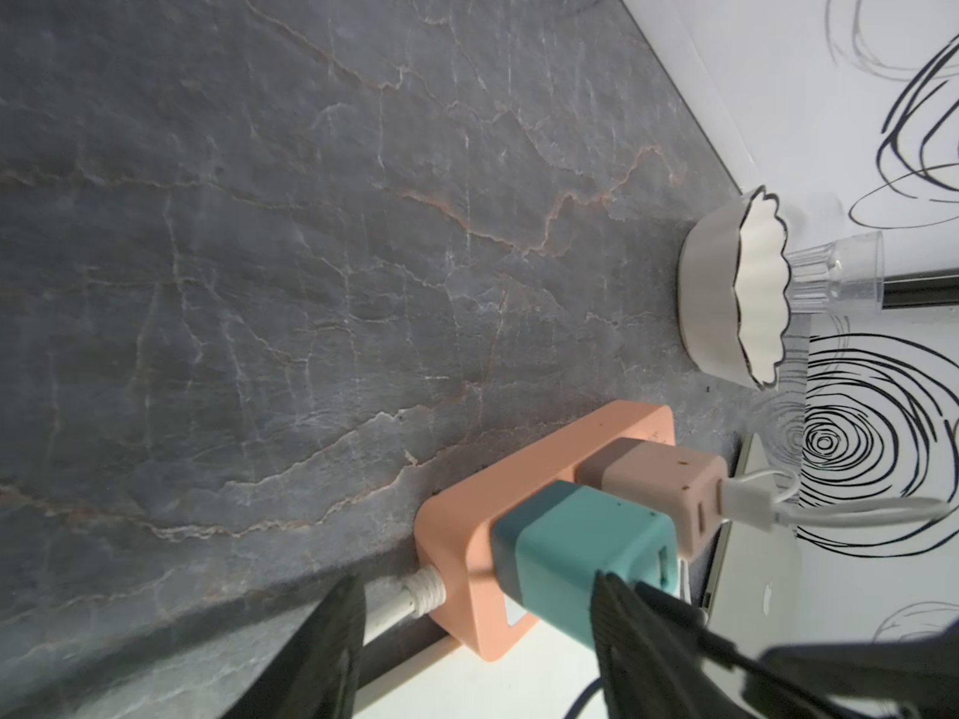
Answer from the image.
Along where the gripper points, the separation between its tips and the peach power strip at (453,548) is 3 cm.
